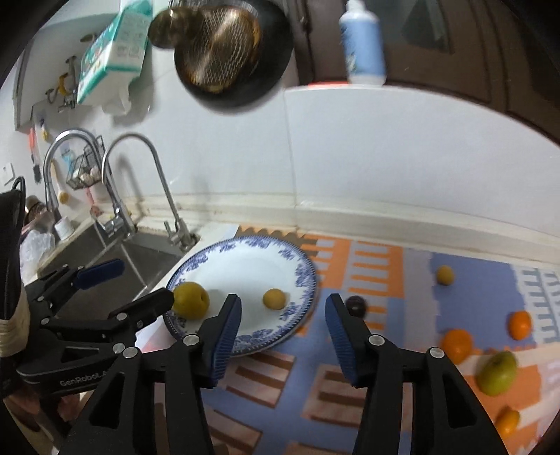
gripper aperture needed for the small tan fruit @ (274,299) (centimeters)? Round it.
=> 3
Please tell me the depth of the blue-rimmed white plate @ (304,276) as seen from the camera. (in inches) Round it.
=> 11
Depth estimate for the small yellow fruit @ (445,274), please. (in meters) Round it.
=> 0.23
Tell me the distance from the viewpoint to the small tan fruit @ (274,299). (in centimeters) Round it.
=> 25
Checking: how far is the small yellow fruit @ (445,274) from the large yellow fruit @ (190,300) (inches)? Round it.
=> 13
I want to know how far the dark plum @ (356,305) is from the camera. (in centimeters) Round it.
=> 22
